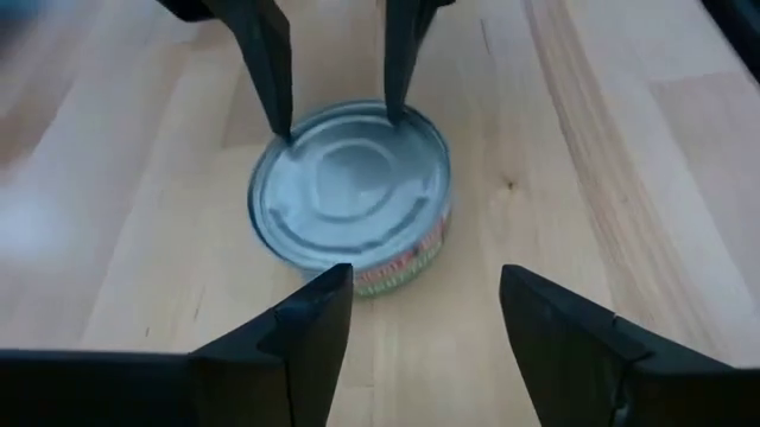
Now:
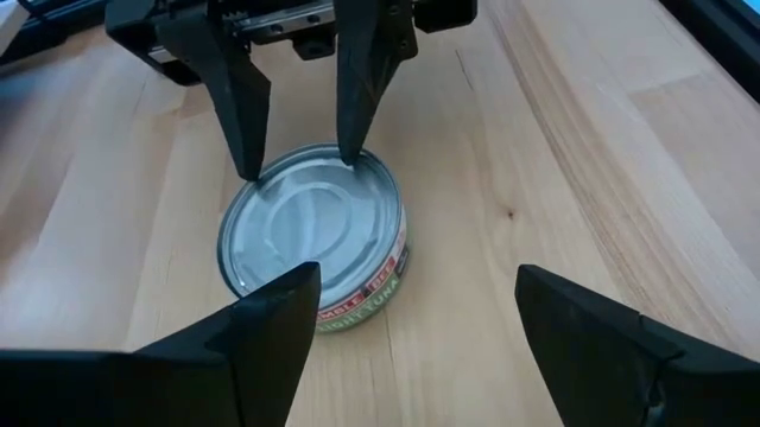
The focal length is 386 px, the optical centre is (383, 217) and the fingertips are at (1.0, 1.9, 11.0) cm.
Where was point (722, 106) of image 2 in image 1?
[739, 106]
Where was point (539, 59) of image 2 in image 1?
[564, 39]
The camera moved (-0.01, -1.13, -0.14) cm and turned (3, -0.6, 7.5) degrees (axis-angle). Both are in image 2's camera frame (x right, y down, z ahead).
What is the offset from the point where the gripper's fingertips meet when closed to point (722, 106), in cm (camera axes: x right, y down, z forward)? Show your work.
In image 1: (739, 106)
Lens distortion: small
With the camera's turn undone = (739, 106) rotated by (-3, 0.6, -7.5) degrees = (724, 81)
Parallax in y = 81 - 106 = -25 px
Pixels from centre = 81 - 217 = -136 px
Depth = (focal length * move down - pixels from centre * move ahead) / parallax = (386 * (-1.13) - (-136) * (-0.14)) / (-25) = (-436.18 - 19.04) / (-25) = -455.22 / (-25) = 18.2 cm
Right of the camera ~ 16.3 cm
Down from the camera ~ -5.4 cm
From the fingertips = (right, down, depth) - fingertips = (16.3, -5.4, 18.2) - (1.0, 1.9, 11.0) = (15.3, -7.3, 7.2) cm
Between the fingers? no
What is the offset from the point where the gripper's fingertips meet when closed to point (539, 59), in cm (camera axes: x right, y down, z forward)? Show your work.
In image 1: (564, 39)
Lens distortion: small, but the shift is too small to rely on once the turn is undone
Depth by eye ~ 22.1 cm
Right of the camera ~ 9.1 cm
Down from the camera ~ -9.2 cm
From the fingertips = (right, down, depth) - fingertips = (9.1, -9.2, 22.1) - (1.0, 1.9, 11.0) = (8.1, -11.1, 11.1) cm
Between the fingers? no
